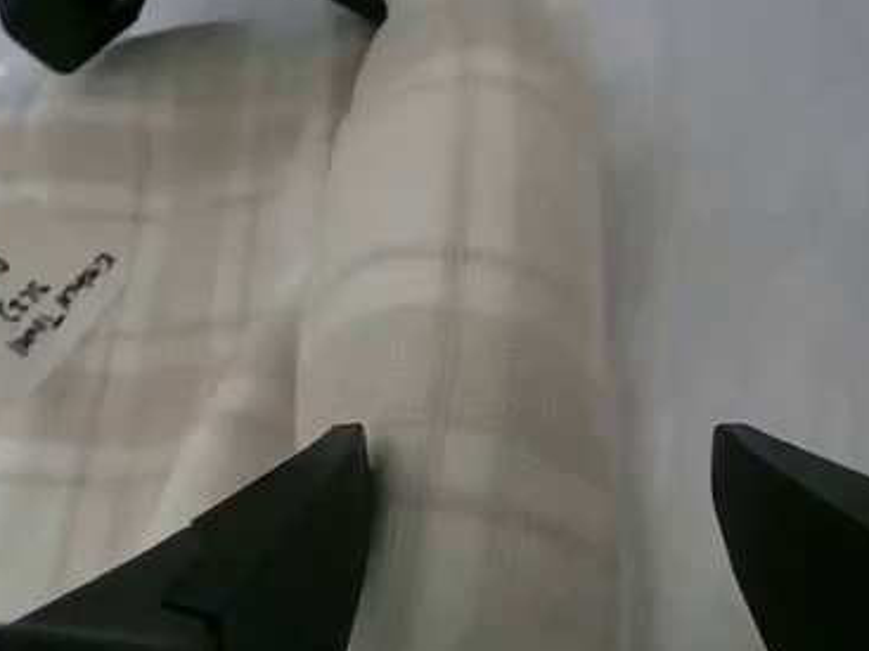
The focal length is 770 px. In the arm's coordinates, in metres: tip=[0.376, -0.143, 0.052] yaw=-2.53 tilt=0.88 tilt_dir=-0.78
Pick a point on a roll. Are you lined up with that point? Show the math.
Roll: pixel (477, 379)
Where the gripper would land if lowered vertically: (578, 564)
Offset right in the image ≈ -0.009 m
Offset up in the image ≈ 0.016 m
Image right, in the arm's axes = (cos(yaw), sin(yaw)) = (cos(-2.53), sin(-2.53)) = (-0.819, -0.574)
Image up, in the arm's axes = (-sin(yaw), cos(yaw)) = (0.574, -0.819)
Move = offset right * image right + offset up * image up = -0.009 * (-0.819, -0.574) + 0.016 * (0.574, -0.819) = (0.017, -0.008) m
Goal = tip + move = (0.376, -0.143) + (0.017, -0.008) = (0.393, -0.151) m
Distance to move = sqrt(0.017^2 + (-0.008)^2) = 0.019 m
Lined up (within 0.02 m)? 0.019 < 0.02, so yes
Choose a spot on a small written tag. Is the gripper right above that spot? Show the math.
Small written tag: pixel (27, 301)
Where the gripper would land if lowered vertically: (578, 564)
Offset right in the image ≈ -0.143 m
Offset up in the image ≈ 0.073 m
Image right, in the arm's axes = (cos(yaw), sin(yaw)) = (cos(-2.53), sin(-2.53)) = (-0.819, -0.574)
Image up, in the arm's axes = (-sin(yaw), cos(yaw)) = (0.574, -0.819)
Move = offset right * image right + offset up * image up = -0.143 * (-0.819, -0.574) + 0.073 * (0.574, -0.819) = (0.159, 0.022) m
Goal = tip + move = (0.376, -0.143) + (0.159, 0.022) = (0.535, -0.121) m
Distance to move = sqrt(0.159^2 + 0.022^2) = 0.161 m
Lined up (within 0.02 m)? 0.161 >= 0.02, so no
